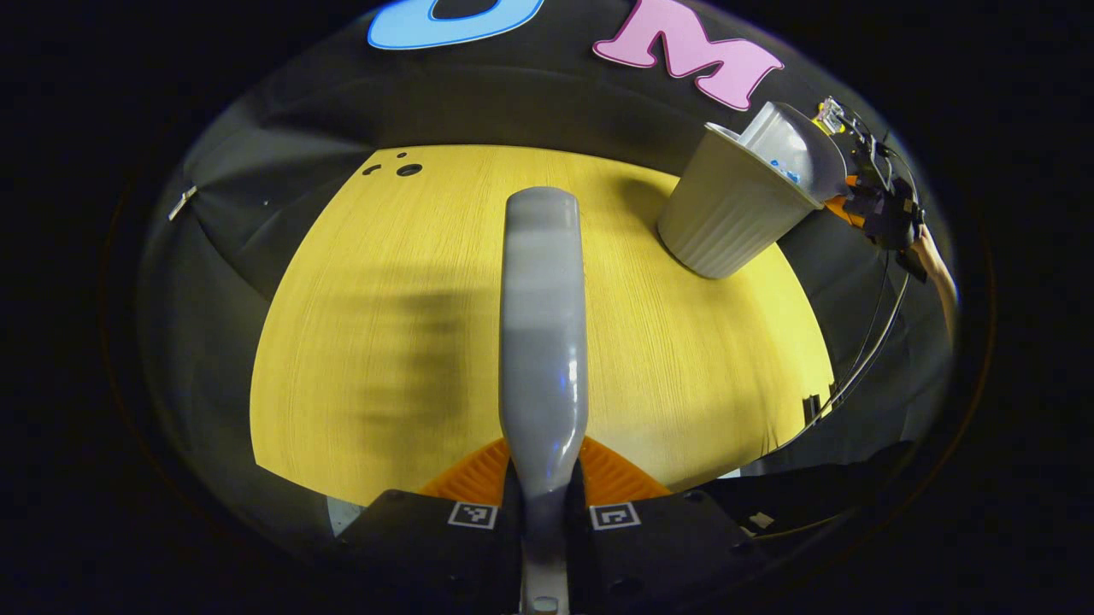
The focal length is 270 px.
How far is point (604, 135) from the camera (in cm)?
48.1
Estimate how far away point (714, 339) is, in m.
0.35
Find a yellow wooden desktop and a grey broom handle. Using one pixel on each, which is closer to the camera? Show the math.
Yellow wooden desktop: at (385, 342), depth ~ 28.1 cm
Grey broom handle: at (544, 342), depth ~ 9.7 cm
Comparison: 9.7 < 28.1
Closer: grey broom handle
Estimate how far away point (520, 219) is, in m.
0.11
